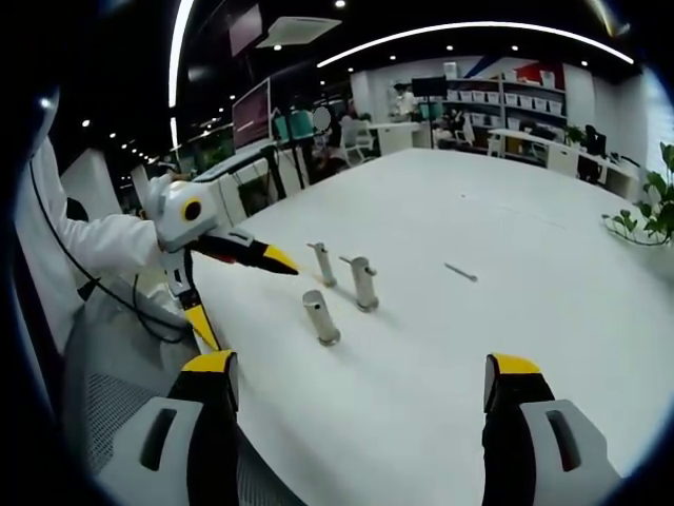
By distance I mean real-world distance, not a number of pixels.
**Question:** distance between the point at x=416, y=129 and the point at x=331, y=288?
**Answer:** 151.7 in

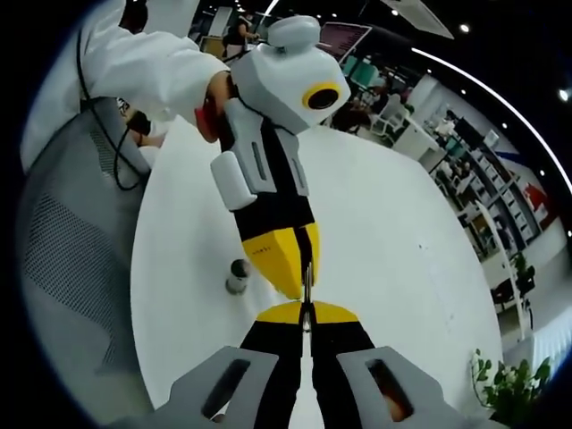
**Question:** distance between the point at x=408, y=96 and the point at x=370, y=154?
**Answer:** 218.0 in

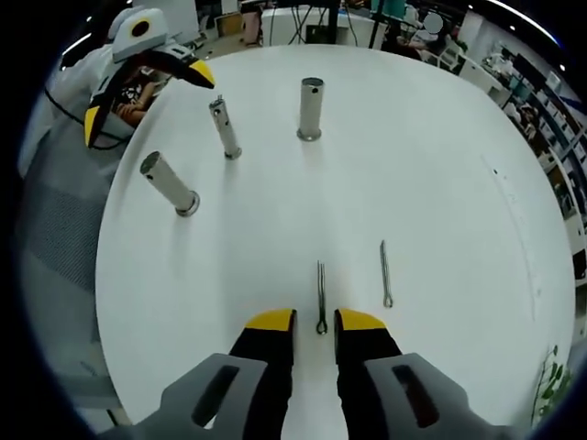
**Question:** distance between the point at x=196, y=215 and the point at x=376, y=83?
**Answer:** 13.3 in

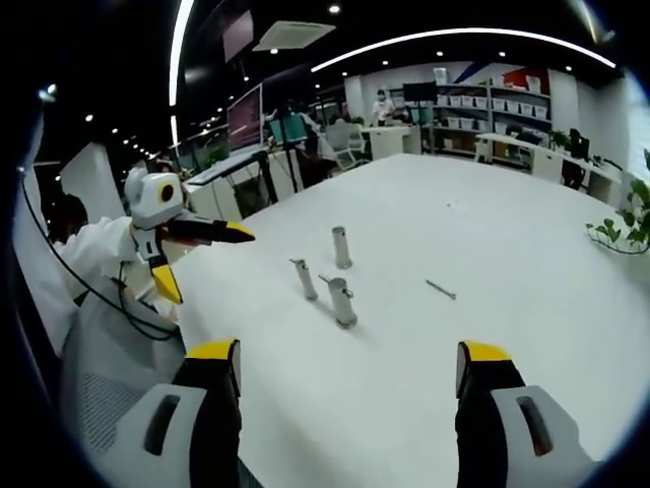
**Question:** distance between the point at x=381, y=265 and the point at x=435, y=146?
**Answer:** 194.4 in

